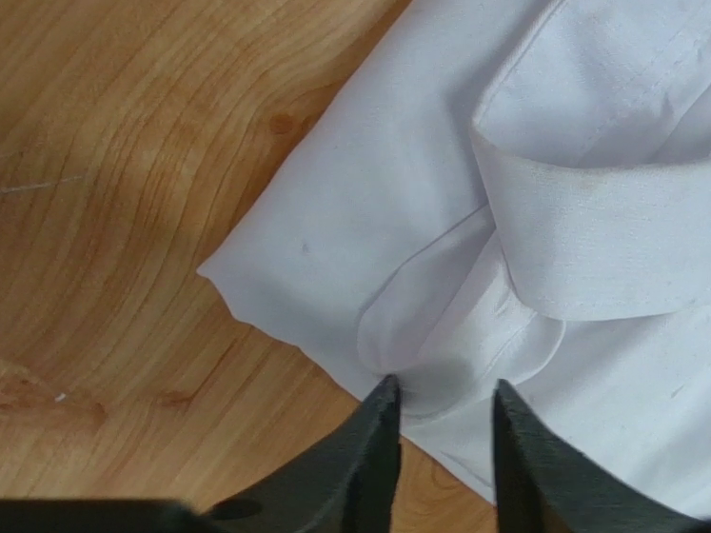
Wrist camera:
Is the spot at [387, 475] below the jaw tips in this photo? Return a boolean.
True
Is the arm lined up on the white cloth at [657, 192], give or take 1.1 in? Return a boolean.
False
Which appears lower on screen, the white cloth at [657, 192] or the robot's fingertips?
The robot's fingertips
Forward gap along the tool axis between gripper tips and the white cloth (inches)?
1.4 in
